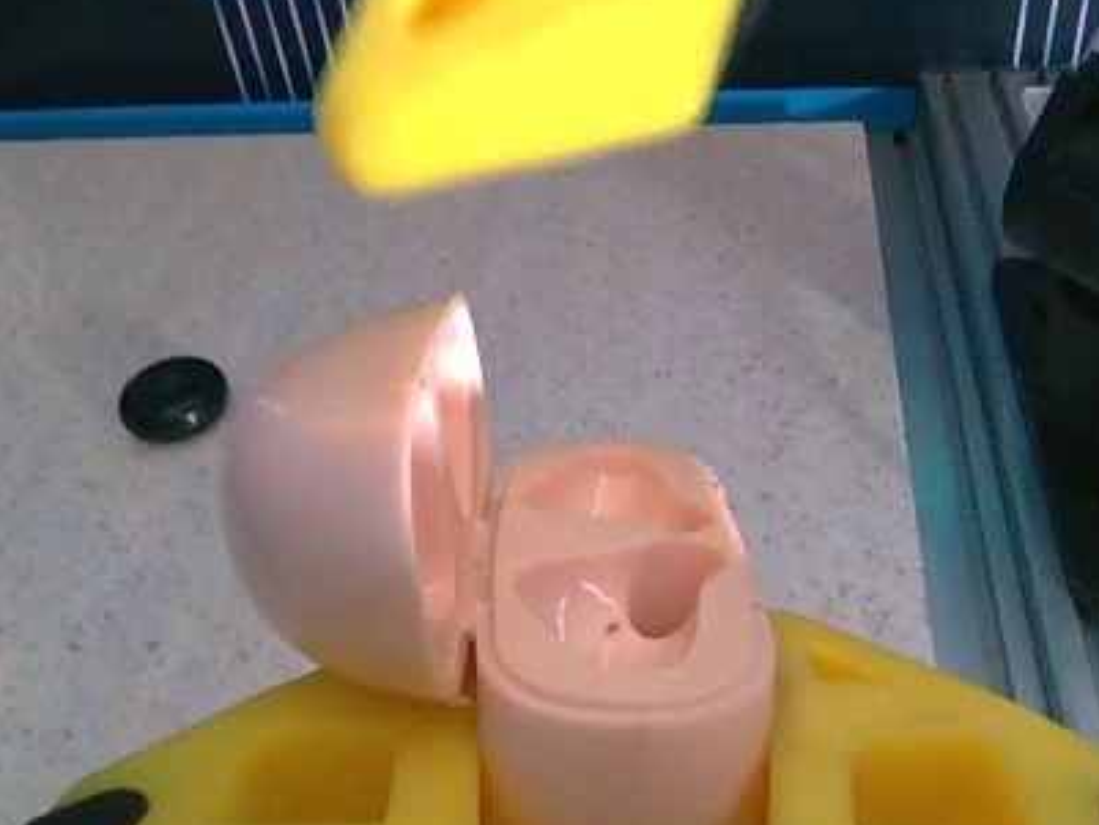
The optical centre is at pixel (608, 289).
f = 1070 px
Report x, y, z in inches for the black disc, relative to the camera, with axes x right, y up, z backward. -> (-7.8, -2.0, -19.1)
